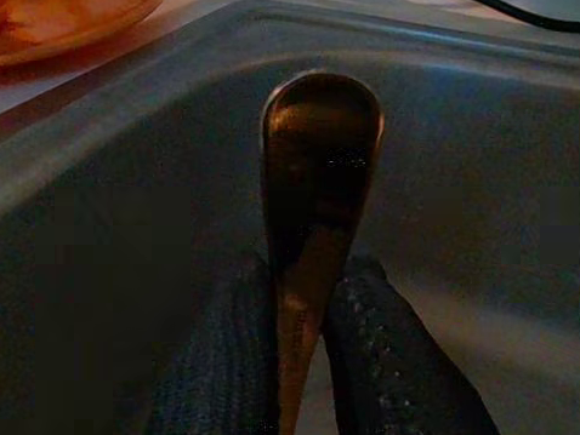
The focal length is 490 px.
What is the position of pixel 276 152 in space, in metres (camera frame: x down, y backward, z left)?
(-0.011, -0.083, 0.003)

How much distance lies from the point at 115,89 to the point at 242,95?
6.1 cm

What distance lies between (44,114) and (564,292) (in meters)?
0.287

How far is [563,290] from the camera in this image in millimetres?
290

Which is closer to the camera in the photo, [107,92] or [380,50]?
[107,92]

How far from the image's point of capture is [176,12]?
268mm

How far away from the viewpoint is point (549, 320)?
299 millimetres

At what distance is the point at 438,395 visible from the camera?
0.203ft

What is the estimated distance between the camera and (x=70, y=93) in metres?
0.179

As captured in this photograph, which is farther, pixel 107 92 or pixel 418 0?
pixel 418 0

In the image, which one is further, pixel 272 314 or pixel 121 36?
pixel 121 36

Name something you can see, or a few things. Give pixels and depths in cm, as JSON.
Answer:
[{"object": "spoon", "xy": [314, 196], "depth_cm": 8.3}]

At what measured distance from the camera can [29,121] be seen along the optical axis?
0.523 feet

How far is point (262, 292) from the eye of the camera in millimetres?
83

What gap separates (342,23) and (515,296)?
189 millimetres

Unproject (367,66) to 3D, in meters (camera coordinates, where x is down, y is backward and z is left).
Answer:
(-0.077, -0.253, -0.039)

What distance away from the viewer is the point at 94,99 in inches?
6.97

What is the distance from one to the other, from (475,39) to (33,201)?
233 mm
